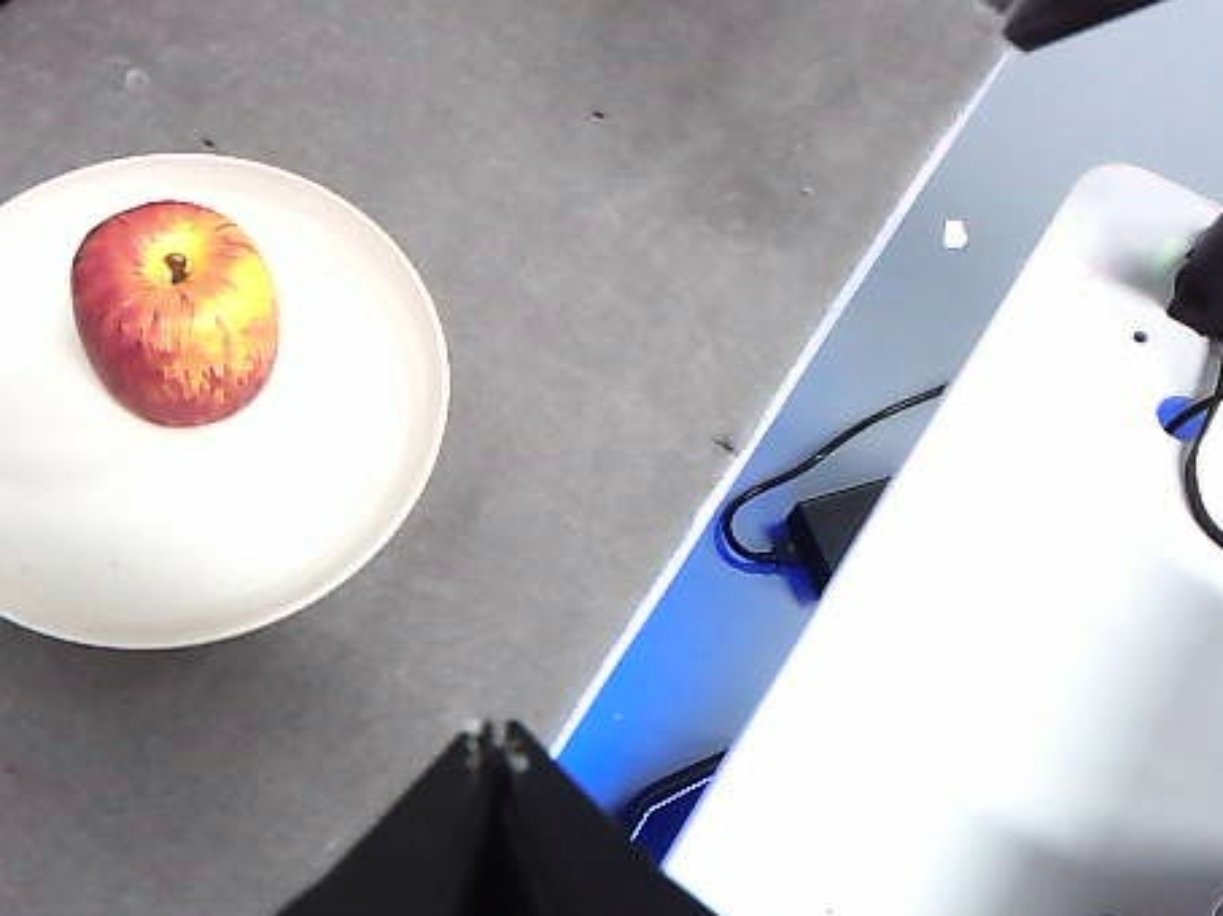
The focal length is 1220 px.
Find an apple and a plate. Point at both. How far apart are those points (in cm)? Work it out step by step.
Apple: at (171, 284), depth ≈ 41.0 cm
Plate: at (101, 526), depth ≈ 43.8 cm
Offset across the image ≈ 8.8 cm
Depth offset = 43.8 − 41.0 = 2.8 cm
Straight-line distance = √(offset across the image² + depth offset²) = √(8.8² + 2.8²) = 9.2 cm
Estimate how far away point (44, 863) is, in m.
0.40
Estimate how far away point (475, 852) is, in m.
0.11
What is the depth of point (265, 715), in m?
0.42
